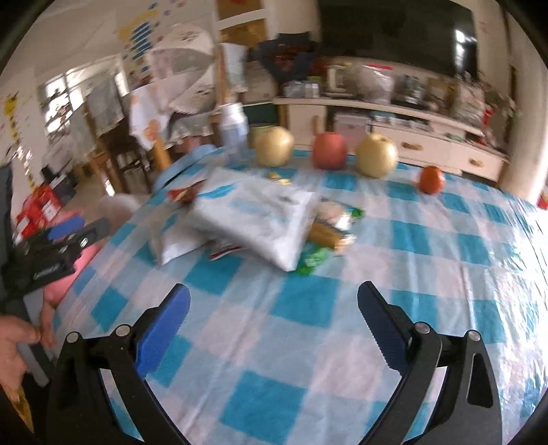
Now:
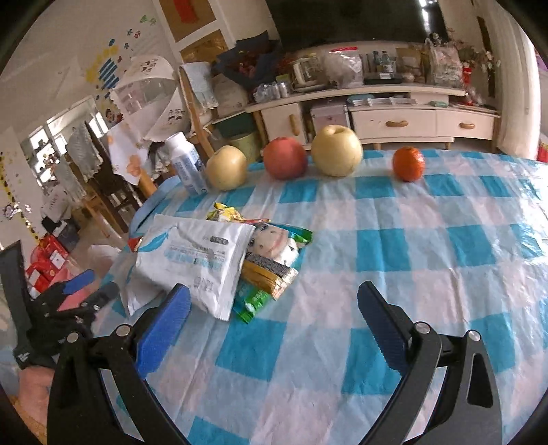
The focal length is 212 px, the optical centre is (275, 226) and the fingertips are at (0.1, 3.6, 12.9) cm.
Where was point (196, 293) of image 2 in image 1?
[266, 241]
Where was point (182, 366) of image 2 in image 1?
[230, 317]
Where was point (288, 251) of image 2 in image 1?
[343, 221]
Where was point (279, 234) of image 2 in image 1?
[338, 207]
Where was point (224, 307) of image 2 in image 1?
[290, 257]
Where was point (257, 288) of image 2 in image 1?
[320, 245]
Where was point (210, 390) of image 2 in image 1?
[265, 341]
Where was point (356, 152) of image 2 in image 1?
[392, 160]
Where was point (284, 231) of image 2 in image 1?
[341, 206]
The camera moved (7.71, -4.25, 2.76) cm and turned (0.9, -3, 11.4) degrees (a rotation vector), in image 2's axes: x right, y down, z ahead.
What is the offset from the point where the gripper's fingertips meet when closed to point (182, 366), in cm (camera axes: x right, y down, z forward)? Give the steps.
In image 1: (230, 317)
Lens distortion: too large to triangulate
Depth by eye ≈ 16.0 cm
Right of the camera ≈ -9.3 cm
Down from the camera ≈ 13.8 cm
Offset = (right, down, depth) - fingertips = (-9.3, 13.8, 16.0) - (0.1, 3.6, 12.9) = (-9.4, 10.2, 3.1) cm
Between the fingers? no
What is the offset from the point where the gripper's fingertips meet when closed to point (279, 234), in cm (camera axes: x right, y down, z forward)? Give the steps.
In image 1: (338, 207)
Lens distortion: small
Corrected for the turn = (338, 207) rotated by (-0.9, 3, -11.4) degrees = (345, 197)
Shift in x = 345 - 279 = 66 px
Pixels from centre = 345 - 275 = 70 px
Depth = (focal length * move right - pixels from centre * move ahead) / shift = (212 * 7.71 - 70 * 2.76) / 66 = (1634.52 - 193.2) / 66 = 1441.32 / 66 = 21.8 cm
Right of the camera = (x - centre x) * depth / focal length = (279 - 275) * 21.8 / 212 = 0.4 cm
Down from the camera = (y - centre y) * depth / focal length = (234 - 226) * 21.8 / 212 = 0.8 cm
Offset = (right, down, depth) - fingertips = (0.4, 0.8, 21.8) - (0.1, 3.6, 12.9) = (0.3, -2.8, 8.9) cm
Between the fingers? no
